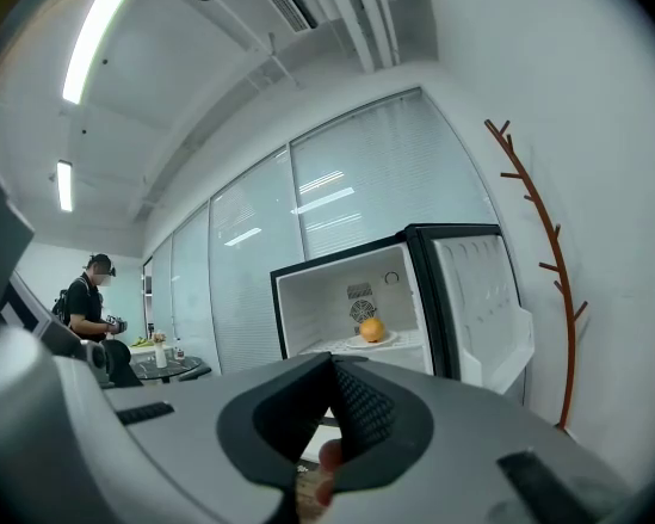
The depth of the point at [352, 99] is 1064 mm.
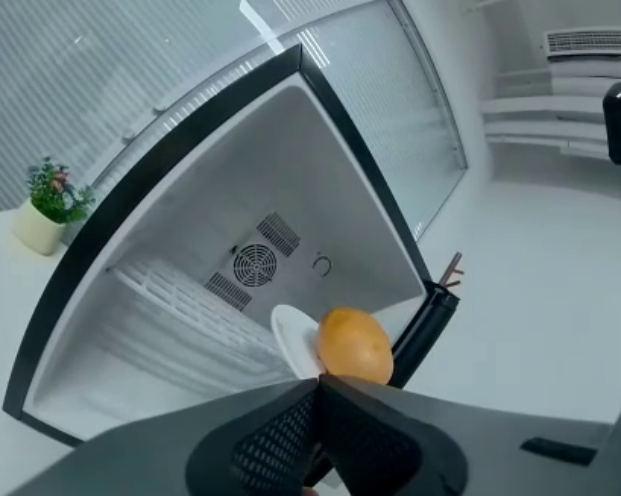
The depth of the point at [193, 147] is 156 mm.
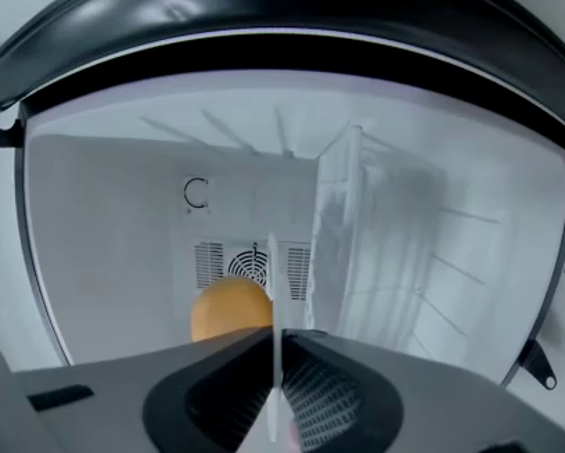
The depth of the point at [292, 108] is 96 mm.
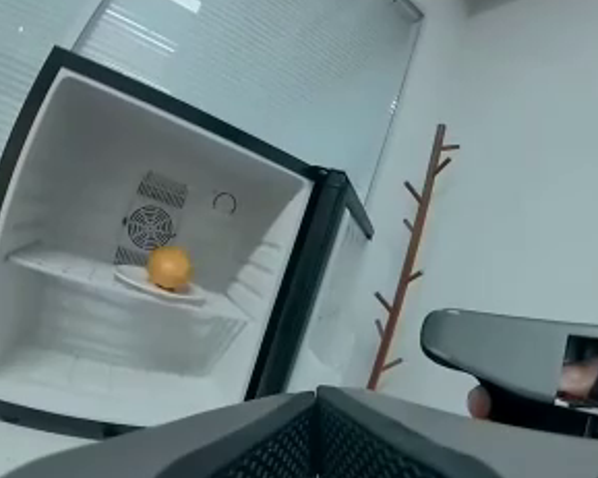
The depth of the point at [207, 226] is 603 mm.
